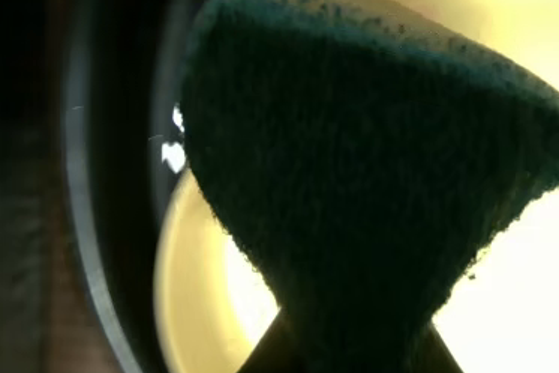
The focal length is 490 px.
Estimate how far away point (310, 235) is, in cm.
6.4
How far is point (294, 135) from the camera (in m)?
0.064
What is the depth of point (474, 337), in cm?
16.0
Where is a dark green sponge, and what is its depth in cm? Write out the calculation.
Position in the image: (379, 141)
Opposite edges: (241, 247), (460, 36)
Size in pixels = √((460 - 241)² + (247 - 36)²) = 304 px
Physical size ≈ 4.2 cm
Distance from the camera = focal length · physical size / size in pixels = 490 · 4.2 / 304 = 6.8 cm
